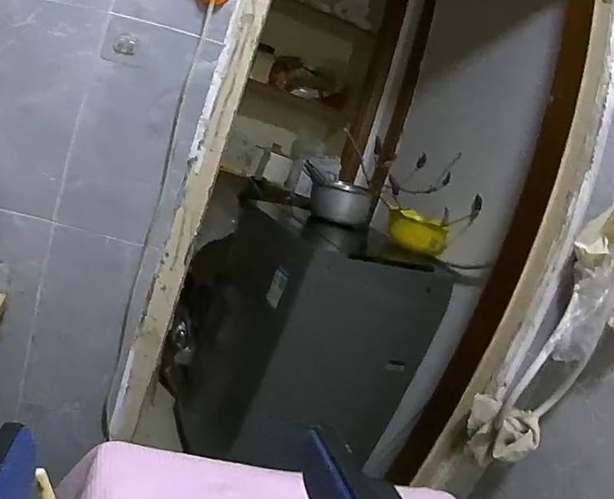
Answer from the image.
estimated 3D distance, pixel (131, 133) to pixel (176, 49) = 13 centimeters
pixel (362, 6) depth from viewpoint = 194 centimeters
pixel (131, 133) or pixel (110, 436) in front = pixel (131, 133)
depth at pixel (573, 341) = 83 centimeters
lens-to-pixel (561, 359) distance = 84 centimeters
